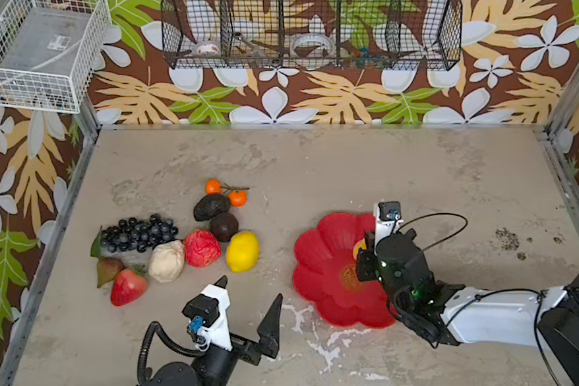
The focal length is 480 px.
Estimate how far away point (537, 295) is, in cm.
54.4
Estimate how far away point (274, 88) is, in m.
1.18
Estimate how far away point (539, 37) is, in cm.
106.0
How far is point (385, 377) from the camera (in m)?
0.85
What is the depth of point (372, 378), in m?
0.85
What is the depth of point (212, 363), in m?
0.66
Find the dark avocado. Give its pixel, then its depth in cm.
(206, 206), 101.0 cm
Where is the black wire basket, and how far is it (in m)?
(409, 12), 0.981 m
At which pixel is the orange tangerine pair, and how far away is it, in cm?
(238, 196), 106.1 cm
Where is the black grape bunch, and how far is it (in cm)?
(130, 234), 97.4 cm
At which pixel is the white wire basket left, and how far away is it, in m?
(39, 45), 0.869 m
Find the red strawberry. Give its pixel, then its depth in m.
(129, 285), 0.910 m
